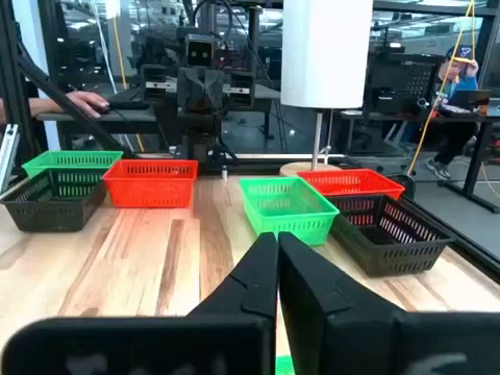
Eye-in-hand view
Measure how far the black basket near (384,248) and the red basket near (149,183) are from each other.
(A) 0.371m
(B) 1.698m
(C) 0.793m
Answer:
(A) 0.371m
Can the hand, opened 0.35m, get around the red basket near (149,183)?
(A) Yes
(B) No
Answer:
(A) Yes
